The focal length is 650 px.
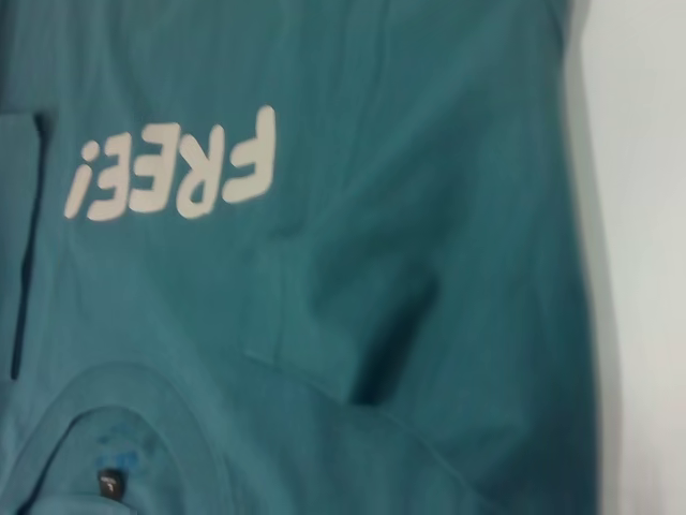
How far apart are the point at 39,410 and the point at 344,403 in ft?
0.779

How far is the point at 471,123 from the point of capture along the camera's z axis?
254 millimetres

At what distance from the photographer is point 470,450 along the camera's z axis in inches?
9.09

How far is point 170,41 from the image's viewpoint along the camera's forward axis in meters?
0.394

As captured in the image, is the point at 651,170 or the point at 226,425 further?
the point at 226,425

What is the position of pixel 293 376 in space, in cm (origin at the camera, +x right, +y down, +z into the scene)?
(-2.5, 5.0, 28.2)

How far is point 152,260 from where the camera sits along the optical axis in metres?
0.360

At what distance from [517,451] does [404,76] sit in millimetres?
159

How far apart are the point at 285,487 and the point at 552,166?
168 mm

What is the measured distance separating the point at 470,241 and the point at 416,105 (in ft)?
0.219

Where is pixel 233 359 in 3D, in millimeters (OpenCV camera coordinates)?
(-55, 47, 307)

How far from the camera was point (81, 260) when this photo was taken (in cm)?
40.2

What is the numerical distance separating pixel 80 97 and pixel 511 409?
0.360 m

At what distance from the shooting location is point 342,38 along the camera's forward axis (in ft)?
1.013

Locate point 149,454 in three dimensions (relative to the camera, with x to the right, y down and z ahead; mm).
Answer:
(-102, 99, 334)

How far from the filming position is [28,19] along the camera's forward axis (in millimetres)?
514

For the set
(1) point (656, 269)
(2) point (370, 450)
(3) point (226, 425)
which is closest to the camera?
(1) point (656, 269)

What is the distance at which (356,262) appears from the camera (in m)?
0.265

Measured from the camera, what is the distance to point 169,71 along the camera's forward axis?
1.275 feet

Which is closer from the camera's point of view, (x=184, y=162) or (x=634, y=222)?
(x=634, y=222)

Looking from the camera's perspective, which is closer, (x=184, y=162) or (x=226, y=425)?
(x=226, y=425)

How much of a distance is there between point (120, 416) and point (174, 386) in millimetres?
46

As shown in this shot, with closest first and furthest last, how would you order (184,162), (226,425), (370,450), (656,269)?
(656,269) < (370,450) < (226,425) < (184,162)
